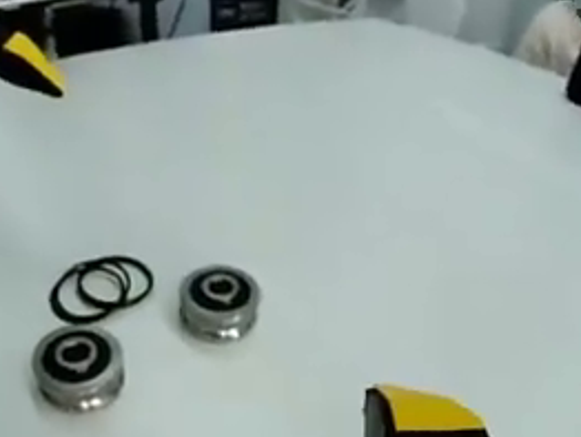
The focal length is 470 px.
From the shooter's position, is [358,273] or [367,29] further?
[367,29]

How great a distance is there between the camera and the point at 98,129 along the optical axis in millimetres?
419

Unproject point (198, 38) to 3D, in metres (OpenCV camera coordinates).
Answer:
(-0.152, -0.313, 0.765)

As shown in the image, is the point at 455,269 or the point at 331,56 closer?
the point at 455,269

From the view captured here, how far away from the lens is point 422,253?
323mm

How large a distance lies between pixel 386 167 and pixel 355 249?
0.134 meters

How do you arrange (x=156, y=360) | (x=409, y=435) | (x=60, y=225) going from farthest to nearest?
1. (x=60, y=225)
2. (x=156, y=360)
3. (x=409, y=435)

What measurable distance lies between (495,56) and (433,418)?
1.048 m

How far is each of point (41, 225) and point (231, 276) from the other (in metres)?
0.143

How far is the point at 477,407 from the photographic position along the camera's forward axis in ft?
0.719

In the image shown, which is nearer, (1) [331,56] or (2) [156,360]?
(2) [156,360]

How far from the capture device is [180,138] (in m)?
0.424

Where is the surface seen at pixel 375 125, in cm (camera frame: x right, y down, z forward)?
(9.7, -9.9, 51.0)

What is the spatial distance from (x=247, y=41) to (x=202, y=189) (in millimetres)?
520

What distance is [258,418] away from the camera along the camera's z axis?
201 mm

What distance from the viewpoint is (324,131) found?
1.565 ft

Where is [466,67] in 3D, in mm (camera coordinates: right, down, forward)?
(352, -267, 826)

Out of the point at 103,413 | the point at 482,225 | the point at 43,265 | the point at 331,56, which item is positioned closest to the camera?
the point at 103,413

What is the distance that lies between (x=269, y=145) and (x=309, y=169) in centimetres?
5.5

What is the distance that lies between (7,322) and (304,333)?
15.9cm

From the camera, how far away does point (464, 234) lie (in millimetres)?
350

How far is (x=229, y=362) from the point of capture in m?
0.224

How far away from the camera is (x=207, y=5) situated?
191.9cm
